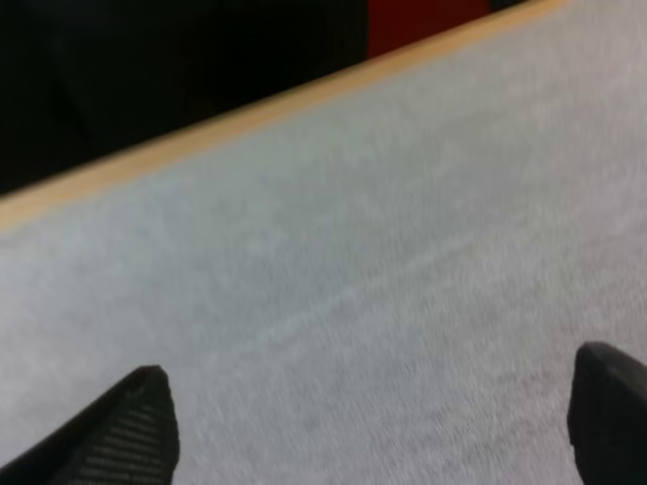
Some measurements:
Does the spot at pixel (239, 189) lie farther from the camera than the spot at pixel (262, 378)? Yes
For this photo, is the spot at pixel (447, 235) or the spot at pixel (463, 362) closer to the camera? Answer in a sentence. Between the spot at pixel (447, 235) and the spot at pixel (463, 362), the one that comes first in depth is the spot at pixel (463, 362).
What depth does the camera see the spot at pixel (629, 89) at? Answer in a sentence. Measured from the camera, the spot at pixel (629, 89) is 66.0 centimetres away.
